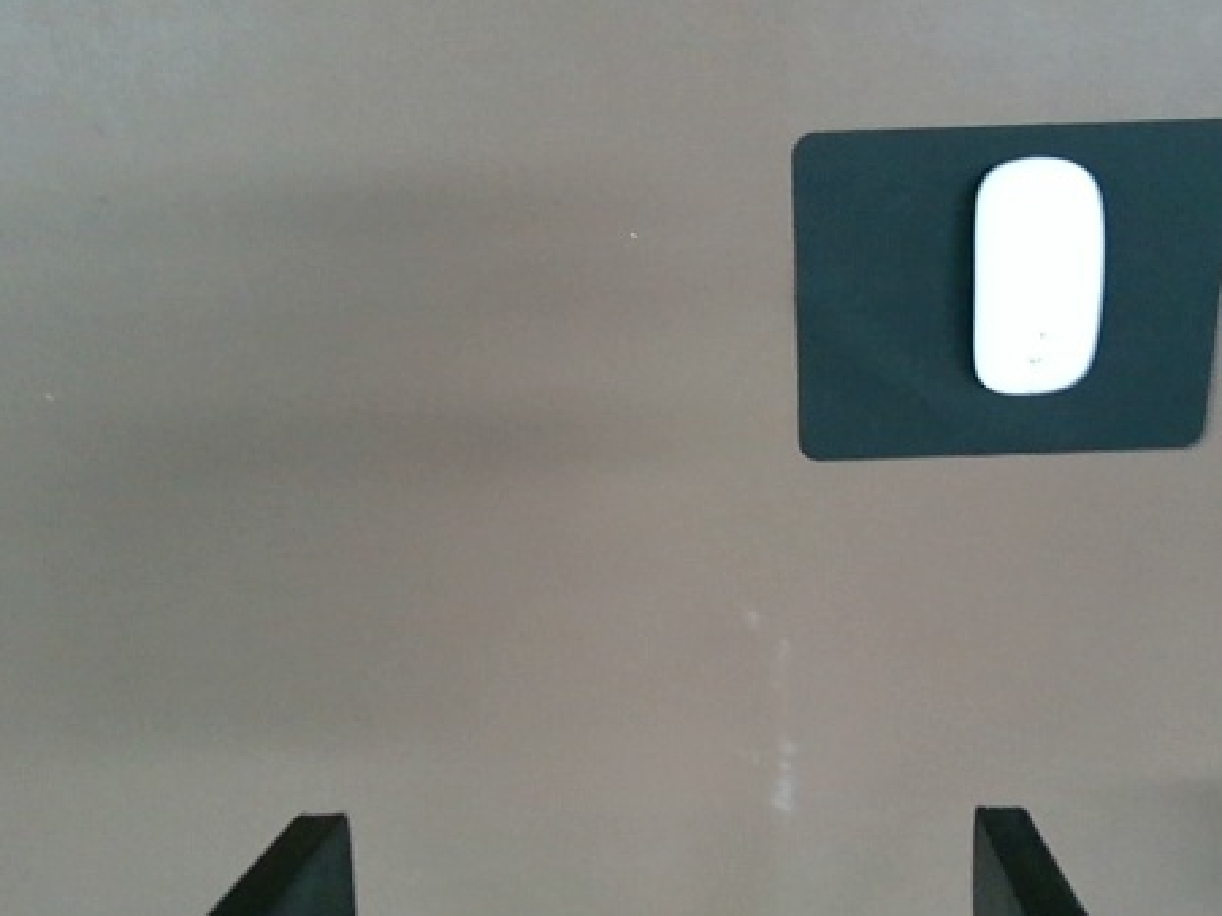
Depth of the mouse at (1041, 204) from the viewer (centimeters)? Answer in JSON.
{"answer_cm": 48.3}
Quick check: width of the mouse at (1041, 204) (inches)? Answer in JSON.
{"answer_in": 2.4}
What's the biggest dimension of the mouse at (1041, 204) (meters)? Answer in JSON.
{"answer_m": 0.112}
